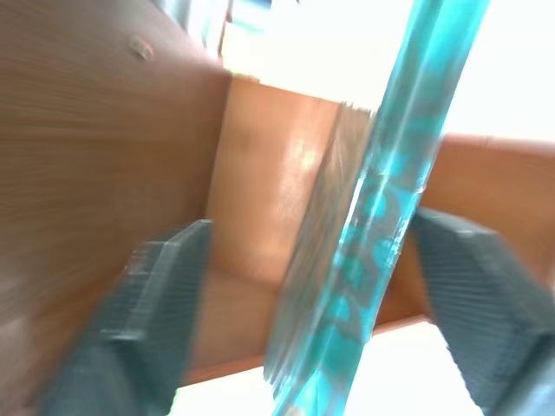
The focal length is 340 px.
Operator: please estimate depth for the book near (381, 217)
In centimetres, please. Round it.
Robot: about 8 centimetres
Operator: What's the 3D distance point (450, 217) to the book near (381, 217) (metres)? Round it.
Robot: about 0.02 metres
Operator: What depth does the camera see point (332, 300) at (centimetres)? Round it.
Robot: about 9 centimetres
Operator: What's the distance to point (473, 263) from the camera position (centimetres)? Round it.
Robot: about 7 centimetres
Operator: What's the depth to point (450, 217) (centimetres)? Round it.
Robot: about 9 centimetres
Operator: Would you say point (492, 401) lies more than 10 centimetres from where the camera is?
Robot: no
